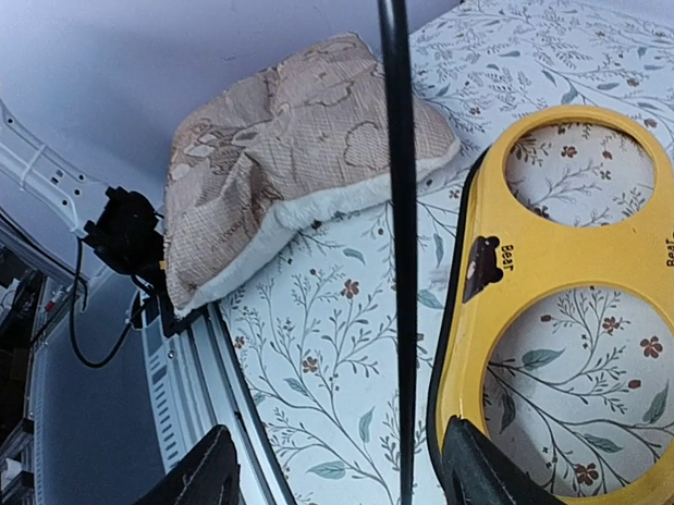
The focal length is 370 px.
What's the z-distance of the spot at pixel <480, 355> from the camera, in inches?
8.2 in
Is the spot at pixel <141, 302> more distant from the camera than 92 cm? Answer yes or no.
no
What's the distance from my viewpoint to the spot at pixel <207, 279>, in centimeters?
34.5 cm
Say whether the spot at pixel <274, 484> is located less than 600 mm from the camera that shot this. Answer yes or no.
yes
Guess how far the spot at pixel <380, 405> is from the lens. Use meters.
0.262 m
